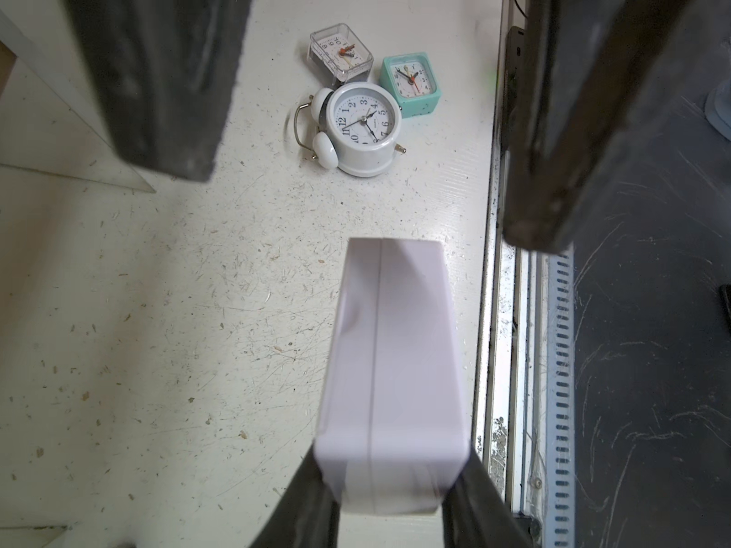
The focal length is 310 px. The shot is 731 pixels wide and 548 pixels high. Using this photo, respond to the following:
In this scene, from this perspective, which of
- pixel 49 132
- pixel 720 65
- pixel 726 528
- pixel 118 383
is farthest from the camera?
pixel 720 65

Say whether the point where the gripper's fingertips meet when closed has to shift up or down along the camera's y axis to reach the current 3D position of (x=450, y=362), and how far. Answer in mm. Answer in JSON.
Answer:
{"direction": "up", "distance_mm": 31}

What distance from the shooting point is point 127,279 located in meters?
0.30

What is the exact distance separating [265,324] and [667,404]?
1.635 ft

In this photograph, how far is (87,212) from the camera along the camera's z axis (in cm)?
30.4

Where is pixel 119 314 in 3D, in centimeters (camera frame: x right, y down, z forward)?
(-21.7, 3.4, 29.1)

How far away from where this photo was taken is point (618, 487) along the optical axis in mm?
326

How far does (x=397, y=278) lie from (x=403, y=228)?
27.3cm

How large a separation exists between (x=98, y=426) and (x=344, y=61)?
1.331ft

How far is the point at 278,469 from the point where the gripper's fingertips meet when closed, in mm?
239

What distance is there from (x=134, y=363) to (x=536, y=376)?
40.5 centimetres

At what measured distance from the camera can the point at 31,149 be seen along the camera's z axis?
30.7 centimetres

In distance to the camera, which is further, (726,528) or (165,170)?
(726,528)

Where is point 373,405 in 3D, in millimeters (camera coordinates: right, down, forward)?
(2, 26, 65)

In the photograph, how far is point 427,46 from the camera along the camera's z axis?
412 millimetres

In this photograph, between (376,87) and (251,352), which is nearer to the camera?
(251,352)

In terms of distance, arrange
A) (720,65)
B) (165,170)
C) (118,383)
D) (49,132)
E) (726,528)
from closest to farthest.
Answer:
(165,170), (118,383), (49,132), (726,528), (720,65)

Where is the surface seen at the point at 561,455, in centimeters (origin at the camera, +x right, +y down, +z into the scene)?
(22.0, 19.0, 32.3)

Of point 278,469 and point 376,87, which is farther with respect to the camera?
point 376,87

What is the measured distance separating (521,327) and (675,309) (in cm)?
25.2

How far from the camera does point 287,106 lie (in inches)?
14.16

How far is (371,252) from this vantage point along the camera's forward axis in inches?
3.75

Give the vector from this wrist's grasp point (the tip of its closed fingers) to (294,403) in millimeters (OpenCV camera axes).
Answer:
(-74, 65, 203)

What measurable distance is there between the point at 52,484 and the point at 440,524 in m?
0.33

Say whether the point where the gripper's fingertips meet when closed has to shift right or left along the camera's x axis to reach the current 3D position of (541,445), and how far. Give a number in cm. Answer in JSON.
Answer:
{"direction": "right", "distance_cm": 18.7}

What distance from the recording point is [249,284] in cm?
31.4

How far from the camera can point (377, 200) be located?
35.5 centimetres
